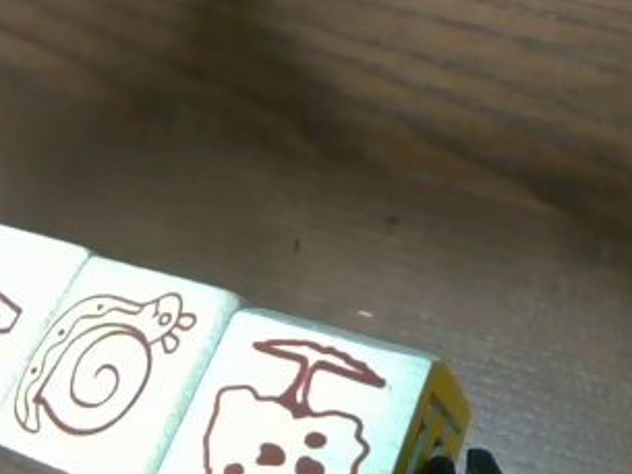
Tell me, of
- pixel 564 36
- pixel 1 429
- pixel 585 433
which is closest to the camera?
pixel 1 429

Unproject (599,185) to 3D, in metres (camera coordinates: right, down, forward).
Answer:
(0.096, -0.018, 0.215)

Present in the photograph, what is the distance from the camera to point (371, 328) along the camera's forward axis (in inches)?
9.28

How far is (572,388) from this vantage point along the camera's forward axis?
0.20m

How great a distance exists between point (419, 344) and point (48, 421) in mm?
143

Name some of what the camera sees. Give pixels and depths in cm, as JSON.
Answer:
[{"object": "snail block", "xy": [94, 369], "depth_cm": 10.7}, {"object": "fruit block", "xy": [291, 454], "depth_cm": 9.0}]

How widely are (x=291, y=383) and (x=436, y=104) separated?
0.566 feet

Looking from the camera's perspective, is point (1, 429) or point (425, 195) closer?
point (1, 429)

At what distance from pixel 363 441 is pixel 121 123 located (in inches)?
9.44

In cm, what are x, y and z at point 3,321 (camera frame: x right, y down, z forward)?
(-4.9, 1.4, 11.8)

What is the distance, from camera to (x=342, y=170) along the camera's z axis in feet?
0.83

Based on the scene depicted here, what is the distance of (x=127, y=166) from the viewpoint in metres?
0.29

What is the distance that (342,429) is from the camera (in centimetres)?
8.9

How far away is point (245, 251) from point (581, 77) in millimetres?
138

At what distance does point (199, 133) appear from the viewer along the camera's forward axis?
0.28 meters

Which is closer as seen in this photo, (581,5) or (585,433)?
(585,433)

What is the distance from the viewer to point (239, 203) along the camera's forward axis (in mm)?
269

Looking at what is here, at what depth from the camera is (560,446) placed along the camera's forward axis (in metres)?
0.20
